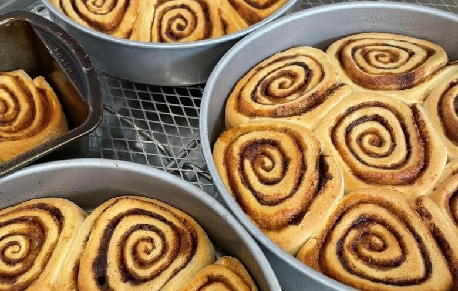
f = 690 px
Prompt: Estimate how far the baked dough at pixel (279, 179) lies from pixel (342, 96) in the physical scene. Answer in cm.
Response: 8.5 cm.

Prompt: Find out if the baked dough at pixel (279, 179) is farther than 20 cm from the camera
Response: Yes.

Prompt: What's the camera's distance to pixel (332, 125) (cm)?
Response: 48.6 cm.

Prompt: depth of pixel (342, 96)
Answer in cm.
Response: 49.9 cm.

